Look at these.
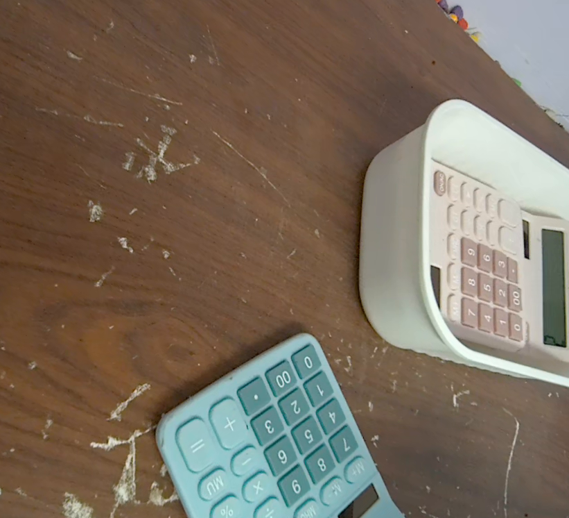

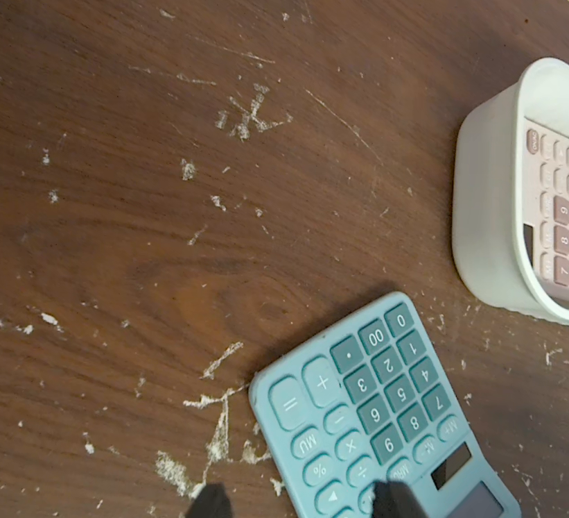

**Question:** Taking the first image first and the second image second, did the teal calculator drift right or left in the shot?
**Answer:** right

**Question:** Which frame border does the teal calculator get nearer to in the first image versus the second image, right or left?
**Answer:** left

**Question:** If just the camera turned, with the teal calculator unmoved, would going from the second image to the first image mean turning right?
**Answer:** yes

